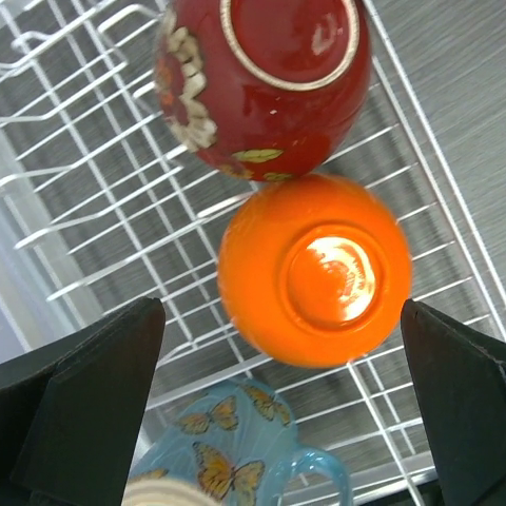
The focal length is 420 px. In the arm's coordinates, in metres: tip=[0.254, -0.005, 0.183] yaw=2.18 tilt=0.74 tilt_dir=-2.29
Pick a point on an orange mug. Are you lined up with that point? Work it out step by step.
Orange mug: at (316, 269)
Where the gripper would land, going straight down: (304, 276)
Error right in the picture ~ 0.006 m
Error up in the picture ~ 0.003 m
Picture right, in the arm's axes = (cos(yaw), sin(yaw)) = (cos(2.18), sin(2.18)) = (-0.572, 0.820)
Picture up, in the arm's axes = (-sin(yaw), cos(yaw)) = (-0.820, -0.572)
Move = error right * picture right + error up * picture up = 0.006 * (-0.572, 0.820) + 0.003 * (-0.820, -0.572) = (-0.006, 0.003) m
Target = tip + move = (0.254, -0.005) + (-0.006, 0.003) = (0.248, -0.002) m
Distance to move = sqrt((-0.006)**2 + 0.003**2) = 0.007 m
Lined up (within 0.02 m)? 0.007 < 0.02, so yes
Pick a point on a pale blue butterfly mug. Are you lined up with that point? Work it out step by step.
Pale blue butterfly mug: at (232, 468)
Where the gripper would land, going straight down: (304, 276)
Error right in the picture ~ -0.035 m
Error up in the picture ~ -0.102 m
Picture right, in the arm's axes = (cos(yaw), sin(yaw)) = (cos(2.18), sin(2.18)) = (-0.572, 0.820)
Picture up, in the arm's axes = (-sin(yaw), cos(yaw)) = (-0.820, -0.572)
Move = error right * picture right + error up * picture up = -0.035 * (-0.572, 0.820) + (-0.102) * (-0.820, -0.572) = (0.104, 0.030) m
Target = tip + move = (0.254, -0.005) + (0.104, 0.030) = (0.358, 0.025) m
Distance to move = sqrt(0.104**2 + 0.030**2) = 0.108 m
Lined up (within 0.02 m)? 0.108 >= 0.02, so no
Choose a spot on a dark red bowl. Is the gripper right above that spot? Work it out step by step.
Dark red bowl: at (270, 74)
Where the gripper would land, going straight down: (304, 276)
Error right in the picture ~ -0.011 m
Error up in the picture ~ 0.087 m
Picture right, in the arm's axes = (cos(yaw), sin(yaw)) = (cos(2.18), sin(2.18)) = (-0.572, 0.820)
Picture up, in the arm's axes = (-sin(yaw), cos(yaw)) = (-0.820, -0.572)
Move = error right * picture right + error up * picture up = -0.011 * (-0.572, 0.820) + 0.087 * (-0.820, -0.572) = (-0.065, -0.059) m
Target = tip + move = (0.254, -0.005) + (-0.065, -0.059) = (0.189, -0.064) m
Distance to move = sqrt((-0.065)**2 + (-0.059)**2) = 0.088 m
Lined up (within 0.02 m)? 0.088 >= 0.02, so no
